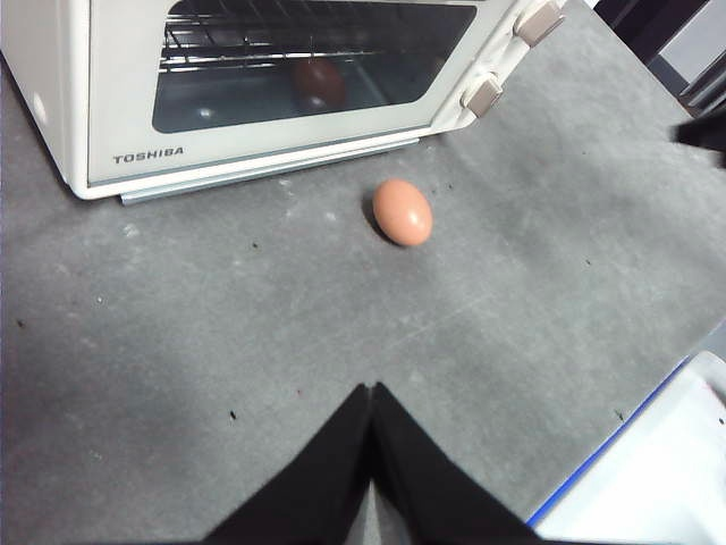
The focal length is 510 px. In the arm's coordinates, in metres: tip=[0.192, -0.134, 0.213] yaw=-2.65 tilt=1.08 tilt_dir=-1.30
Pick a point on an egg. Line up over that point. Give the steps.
Egg: at (403, 212)
Where the gripper would land: below the picture
Offset right in the picture ≈ 0.087 m
Offset up in the picture ≈ 0.239 m
Picture right, in the arm's axes = (cos(yaw), sin(yaw)) = (cos(-2.65), sin(-2.65)) = (-0.882, -0.472)
Picture up, in the arm's axes = (-sin(yaw), cos(yaw)) = (0.472, -0.882)
Move = offset right × picture right + offset up × picture up = 0.087 × (-0.882, -0.472) + 0.239 × (0.472, -0.882) = (0.036, -0.252) m
New position = tip + move = (0.192, -0.134) + (0.036, -0.252) = (0.228, -0.386) m
Length of the move = √(0.036² + (-0.252)²) = 0.255 m
Lined up before moving (within 0.02 m)? 0.255 ≥ 0.02, so no
